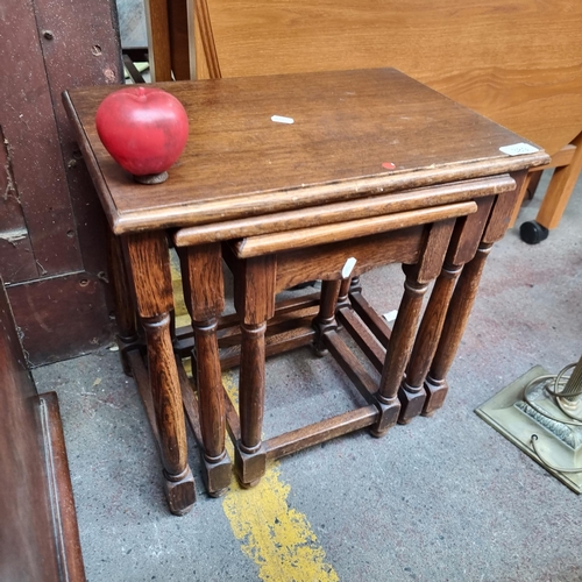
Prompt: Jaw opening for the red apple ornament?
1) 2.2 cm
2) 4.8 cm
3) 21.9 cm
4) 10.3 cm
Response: 4

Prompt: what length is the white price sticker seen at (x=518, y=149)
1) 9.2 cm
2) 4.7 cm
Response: 2

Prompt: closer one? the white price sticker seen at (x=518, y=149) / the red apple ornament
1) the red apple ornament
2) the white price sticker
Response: 1

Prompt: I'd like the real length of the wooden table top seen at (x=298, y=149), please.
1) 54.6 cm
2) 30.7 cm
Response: 1

